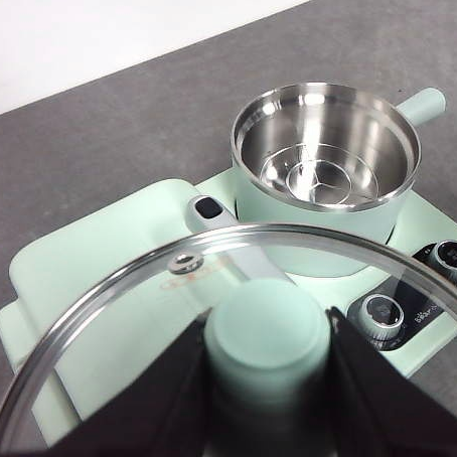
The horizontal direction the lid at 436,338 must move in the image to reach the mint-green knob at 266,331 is left.
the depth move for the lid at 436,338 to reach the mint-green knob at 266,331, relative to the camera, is closer
